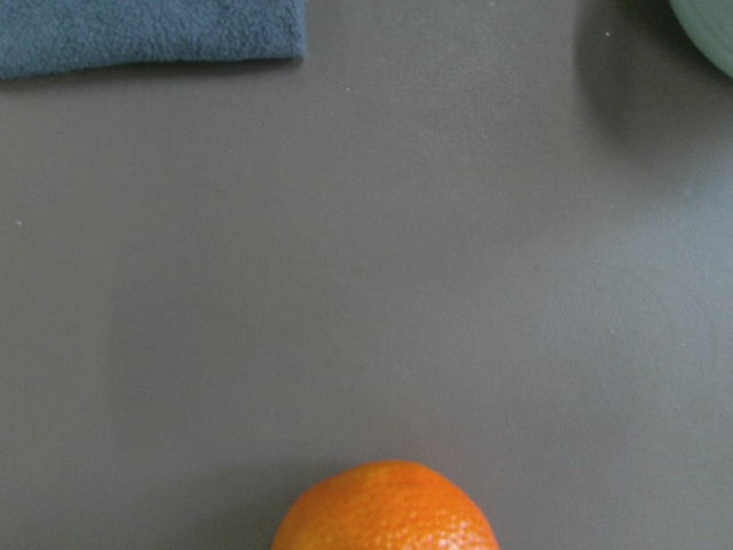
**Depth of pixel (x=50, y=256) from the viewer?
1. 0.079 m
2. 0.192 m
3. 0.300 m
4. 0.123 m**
2.

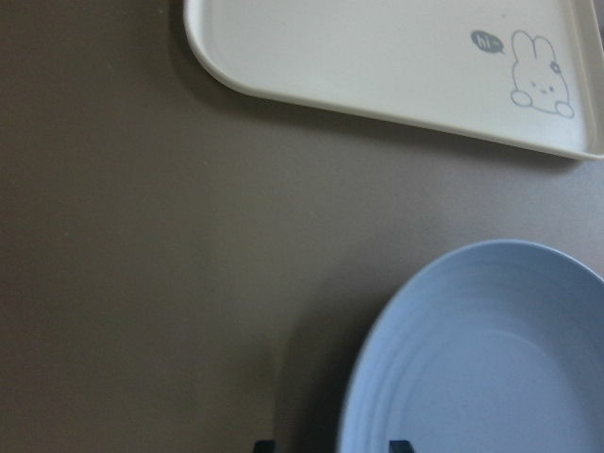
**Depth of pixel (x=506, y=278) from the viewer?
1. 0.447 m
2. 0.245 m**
2.

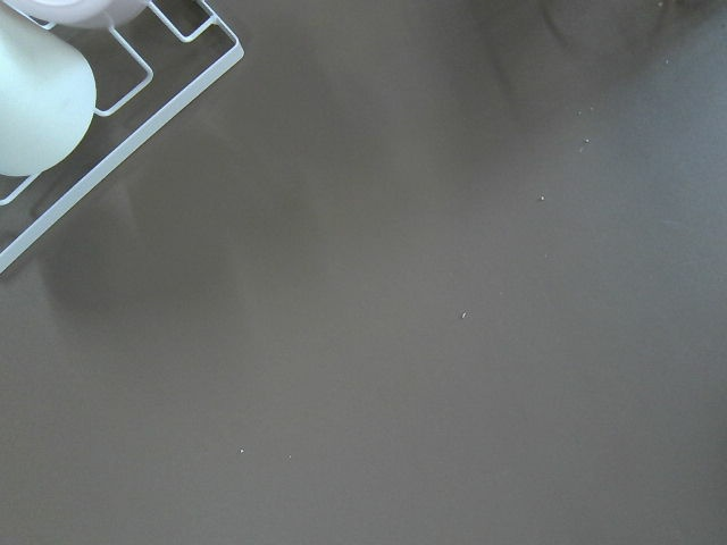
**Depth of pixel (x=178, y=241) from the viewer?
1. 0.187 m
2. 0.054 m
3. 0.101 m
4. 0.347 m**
4.

